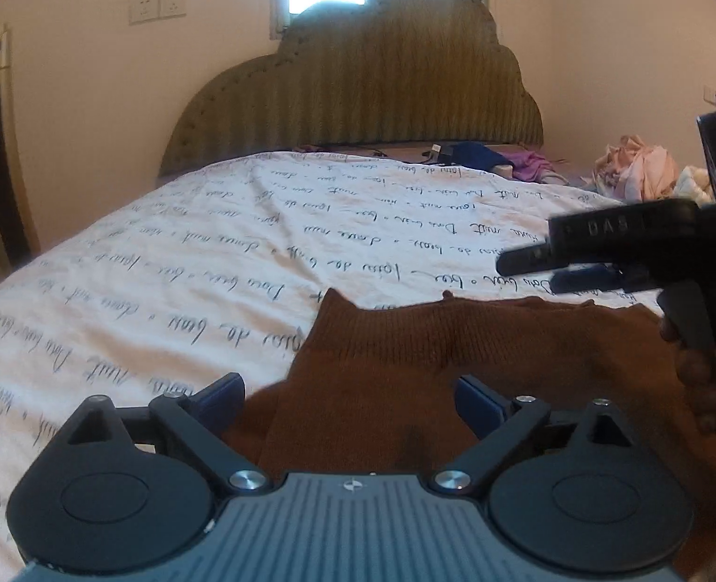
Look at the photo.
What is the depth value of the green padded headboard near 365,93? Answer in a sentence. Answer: Seen from the camera, the green padded headboard near 365,93 lies at a depth of 109.8 centimetres.
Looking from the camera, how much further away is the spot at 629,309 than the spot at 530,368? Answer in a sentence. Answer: Relative to the camera, the spot at 629,309 is deeper than the spot at 530,368 by 5.6 centimetres.
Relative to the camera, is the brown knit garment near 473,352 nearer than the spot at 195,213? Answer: yes
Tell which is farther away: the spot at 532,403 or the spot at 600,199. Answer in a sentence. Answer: Between the spot at 600,199 and the spot at 532,403, the one that lies farther from the camera is the spot at 600,199.
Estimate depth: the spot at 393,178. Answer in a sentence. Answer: The spot at 393,178 has a depth from the camera of 56.8 centimetres.
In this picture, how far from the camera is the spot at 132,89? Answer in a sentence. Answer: From where the picture was taken, the spot at 132,89 is about 68.5 centimetres away.
